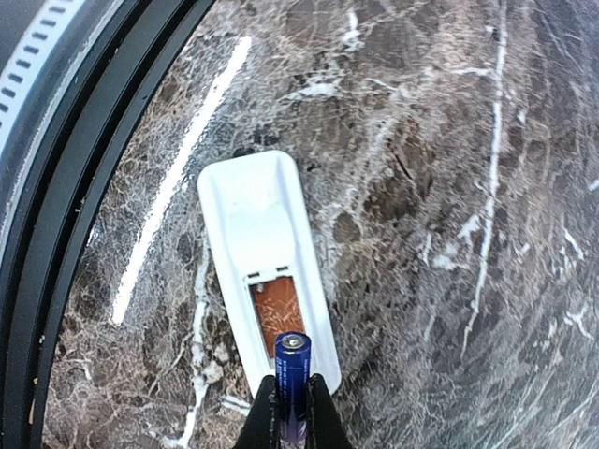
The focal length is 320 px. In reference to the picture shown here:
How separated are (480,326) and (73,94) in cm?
29.7

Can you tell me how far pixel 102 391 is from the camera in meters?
0.16

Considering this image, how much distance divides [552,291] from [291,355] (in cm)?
23.1

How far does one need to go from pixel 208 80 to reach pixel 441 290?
7.15 inches

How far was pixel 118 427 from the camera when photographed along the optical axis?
0.524ft

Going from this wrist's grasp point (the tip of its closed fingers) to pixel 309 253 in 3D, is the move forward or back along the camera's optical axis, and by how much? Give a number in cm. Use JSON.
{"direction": "forward", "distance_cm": 5.6}

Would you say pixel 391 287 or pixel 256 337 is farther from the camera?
pixel 391 287

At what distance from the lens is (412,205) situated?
6.82 inches

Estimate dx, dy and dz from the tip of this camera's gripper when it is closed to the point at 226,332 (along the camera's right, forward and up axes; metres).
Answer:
(-0.036, 0.072, -0.006)

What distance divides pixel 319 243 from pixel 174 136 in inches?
3.81

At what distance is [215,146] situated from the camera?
0.531 feet

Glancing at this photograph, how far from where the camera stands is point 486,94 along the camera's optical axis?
0.581ft

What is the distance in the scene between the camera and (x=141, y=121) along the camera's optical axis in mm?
157

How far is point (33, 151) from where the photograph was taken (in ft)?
0.48

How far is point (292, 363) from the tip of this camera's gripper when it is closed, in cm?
1.9

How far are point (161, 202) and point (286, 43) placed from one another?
0.11 metres

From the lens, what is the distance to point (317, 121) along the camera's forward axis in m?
0.17

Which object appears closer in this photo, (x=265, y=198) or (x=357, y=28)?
(x=265, y=198)

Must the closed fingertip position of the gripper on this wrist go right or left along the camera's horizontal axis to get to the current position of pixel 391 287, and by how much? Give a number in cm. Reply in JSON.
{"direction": "right", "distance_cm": 5.7}

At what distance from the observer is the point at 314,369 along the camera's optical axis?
0.15 metres

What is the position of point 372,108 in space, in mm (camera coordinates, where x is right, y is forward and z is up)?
(46, 169, 66)

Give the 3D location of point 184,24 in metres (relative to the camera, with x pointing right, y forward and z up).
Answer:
(-0.063, 0.157, 0.119)

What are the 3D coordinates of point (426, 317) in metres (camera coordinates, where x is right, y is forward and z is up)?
(0.082, 0.176, -0.056)

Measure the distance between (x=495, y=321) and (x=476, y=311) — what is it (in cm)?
2.1
